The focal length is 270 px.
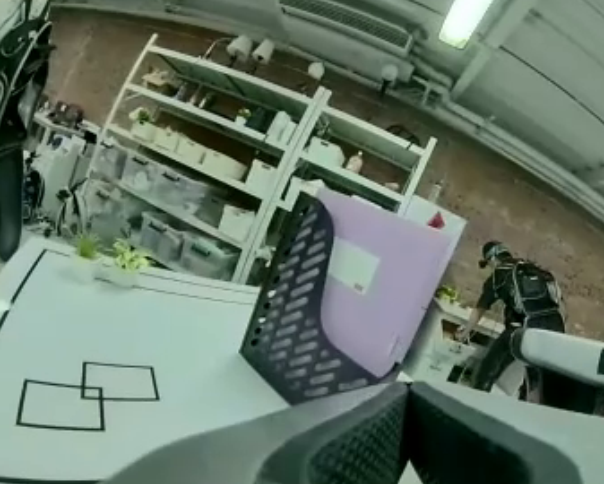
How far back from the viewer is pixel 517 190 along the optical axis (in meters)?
2.424

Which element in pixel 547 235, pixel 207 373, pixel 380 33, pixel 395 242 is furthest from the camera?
pixel 547 235

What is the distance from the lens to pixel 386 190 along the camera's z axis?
2.099 metres

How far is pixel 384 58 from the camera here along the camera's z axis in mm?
2175

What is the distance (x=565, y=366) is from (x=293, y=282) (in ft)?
1.294

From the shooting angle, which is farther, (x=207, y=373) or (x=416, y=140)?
(x=416, y=140)

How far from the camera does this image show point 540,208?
2356 millimetres

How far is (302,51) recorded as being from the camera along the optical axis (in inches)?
107.90

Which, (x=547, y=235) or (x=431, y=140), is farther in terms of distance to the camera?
(x=547, y=235)

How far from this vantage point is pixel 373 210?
0.381m

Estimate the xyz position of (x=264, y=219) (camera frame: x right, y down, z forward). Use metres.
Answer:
(-0.308, -0.181, 2.303)

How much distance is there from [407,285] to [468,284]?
2.847 m

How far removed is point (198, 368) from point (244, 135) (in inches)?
95.30

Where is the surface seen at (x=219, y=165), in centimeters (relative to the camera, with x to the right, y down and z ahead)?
(-73.7, -65.4, 245.0)

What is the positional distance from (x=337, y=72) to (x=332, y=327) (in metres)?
3.137

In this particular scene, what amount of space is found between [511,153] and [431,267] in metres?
2.934

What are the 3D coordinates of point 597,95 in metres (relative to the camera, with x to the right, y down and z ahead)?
(2.278, -1.314, 1.186)

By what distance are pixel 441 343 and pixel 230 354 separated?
82.48 inches

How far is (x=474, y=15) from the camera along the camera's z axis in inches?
44.66

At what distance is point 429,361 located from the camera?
2.153 m

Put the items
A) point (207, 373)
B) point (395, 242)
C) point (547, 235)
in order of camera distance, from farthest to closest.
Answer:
1. point (547, 235)
2. point (207, 373)
3. point (395, 242)

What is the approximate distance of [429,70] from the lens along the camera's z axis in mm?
2170
